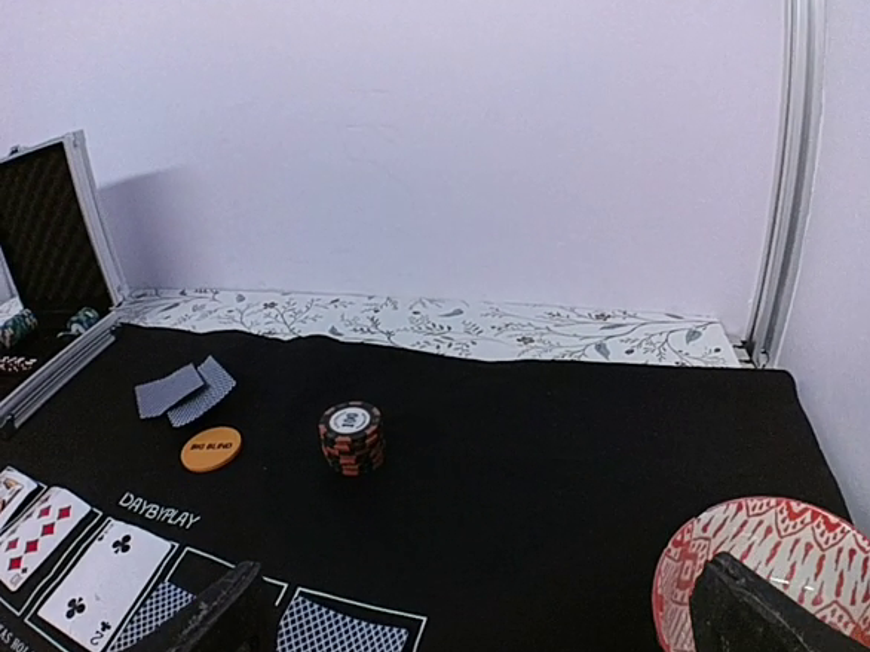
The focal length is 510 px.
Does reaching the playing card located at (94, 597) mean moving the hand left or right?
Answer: left
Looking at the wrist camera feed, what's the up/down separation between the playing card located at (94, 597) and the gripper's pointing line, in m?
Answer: down by 0.133
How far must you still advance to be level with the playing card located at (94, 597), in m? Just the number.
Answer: 0.058
